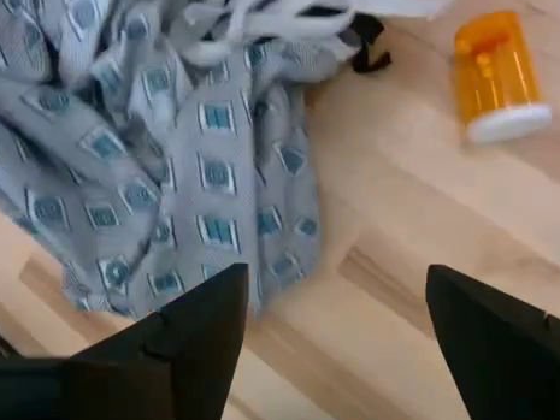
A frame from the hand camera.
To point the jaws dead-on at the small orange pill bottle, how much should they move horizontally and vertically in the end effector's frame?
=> Right by 106 millimeters, then up by 49 millimeters.
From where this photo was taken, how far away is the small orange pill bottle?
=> Roughly 231 millimeters.
